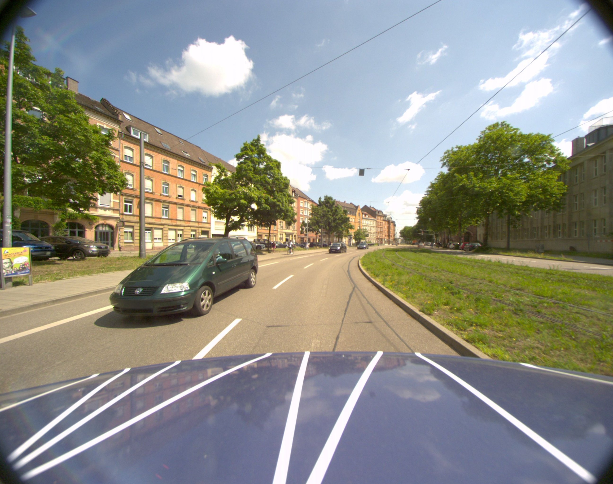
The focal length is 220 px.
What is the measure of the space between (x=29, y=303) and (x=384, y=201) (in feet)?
77.6

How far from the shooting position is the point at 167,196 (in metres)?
32.0

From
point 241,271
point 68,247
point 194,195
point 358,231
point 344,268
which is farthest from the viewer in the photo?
point 358,231

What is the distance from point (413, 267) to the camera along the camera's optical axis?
40.3 ft

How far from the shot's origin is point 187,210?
3504 cm

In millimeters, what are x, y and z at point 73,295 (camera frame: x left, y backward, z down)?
(7089, -6518, 1550)

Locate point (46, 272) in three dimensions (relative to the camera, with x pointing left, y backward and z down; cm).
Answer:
(1203, -990, 130)

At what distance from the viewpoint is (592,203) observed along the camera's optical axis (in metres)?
25.6

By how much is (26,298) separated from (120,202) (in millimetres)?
26556

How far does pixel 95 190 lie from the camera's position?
11057mm

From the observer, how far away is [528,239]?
38162 millimetres

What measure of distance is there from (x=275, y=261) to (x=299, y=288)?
469 inches

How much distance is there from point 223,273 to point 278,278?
4.78 metres

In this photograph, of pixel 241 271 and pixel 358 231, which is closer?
pixel 241 271

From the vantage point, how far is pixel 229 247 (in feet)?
20.5

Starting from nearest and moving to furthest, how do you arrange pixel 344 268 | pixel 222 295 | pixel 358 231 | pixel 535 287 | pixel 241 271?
pixel 222 295 < pixel 241 271 < pixel 535 287 < pixel 344 268 < pixel 358 231

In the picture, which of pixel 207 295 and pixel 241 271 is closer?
pixel 207 295

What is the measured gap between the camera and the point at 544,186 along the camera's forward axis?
24224 millimetres

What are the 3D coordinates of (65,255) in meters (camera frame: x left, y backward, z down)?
(15.81, -14.06, 0.70)

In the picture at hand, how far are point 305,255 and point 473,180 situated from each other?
2180cm

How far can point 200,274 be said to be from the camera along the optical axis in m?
4.71

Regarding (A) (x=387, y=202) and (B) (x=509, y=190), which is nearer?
(A) (x=387, y=202)

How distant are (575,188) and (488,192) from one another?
15.1 meters
